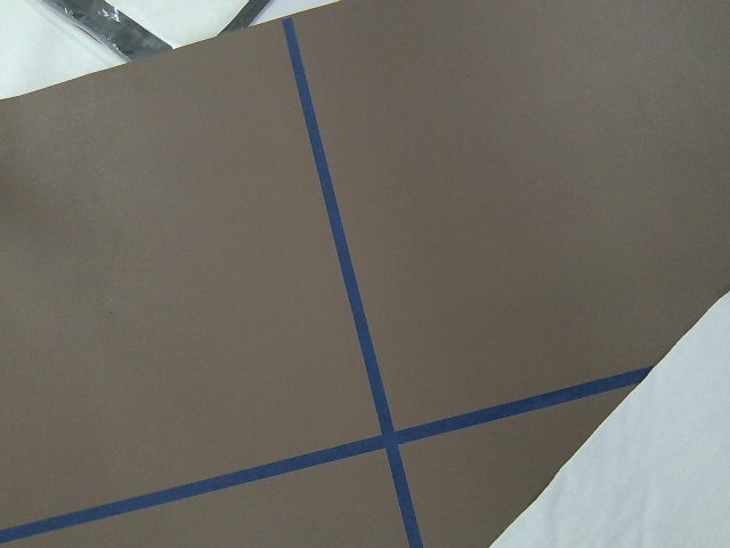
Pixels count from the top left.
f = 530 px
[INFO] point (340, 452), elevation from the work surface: 0 cm
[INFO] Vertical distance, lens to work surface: 43 cm
